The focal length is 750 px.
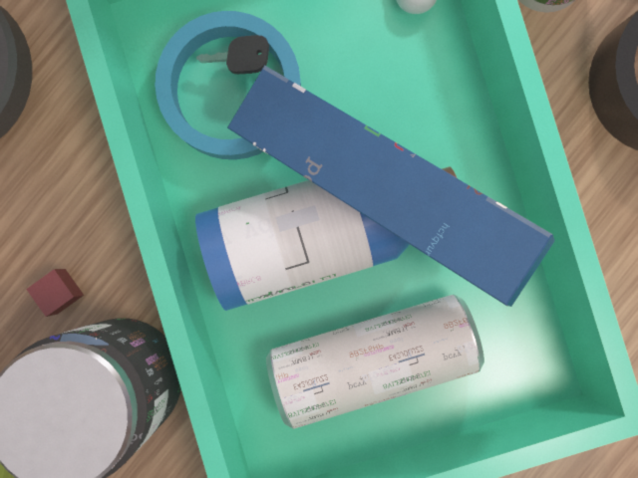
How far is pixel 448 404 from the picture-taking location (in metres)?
0.517

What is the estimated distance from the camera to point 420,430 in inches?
20.35

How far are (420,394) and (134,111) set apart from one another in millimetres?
272

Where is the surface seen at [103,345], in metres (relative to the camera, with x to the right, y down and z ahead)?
(-0.117, 0.058, 0.407)

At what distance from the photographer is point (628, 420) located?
446mm

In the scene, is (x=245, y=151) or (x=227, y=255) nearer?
(x=227, y=255)

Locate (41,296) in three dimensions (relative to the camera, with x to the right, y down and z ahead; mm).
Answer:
(-185, 38, 499)

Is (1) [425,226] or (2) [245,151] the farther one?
(2) [245,151]

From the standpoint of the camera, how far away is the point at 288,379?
46.6 centimetres

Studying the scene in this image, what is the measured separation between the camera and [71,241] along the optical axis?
52.3 centimetres

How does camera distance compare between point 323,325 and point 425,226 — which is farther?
point 323,325

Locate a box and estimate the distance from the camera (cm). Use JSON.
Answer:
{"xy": [393, 186], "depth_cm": 41.2}

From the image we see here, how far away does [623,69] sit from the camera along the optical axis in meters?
0.478

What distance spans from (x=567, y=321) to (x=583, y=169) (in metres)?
0.108

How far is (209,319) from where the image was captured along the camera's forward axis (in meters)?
0.519

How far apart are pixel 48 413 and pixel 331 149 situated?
207mm

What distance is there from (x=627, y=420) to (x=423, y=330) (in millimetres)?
131

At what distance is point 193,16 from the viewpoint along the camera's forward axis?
52.4 centimetres
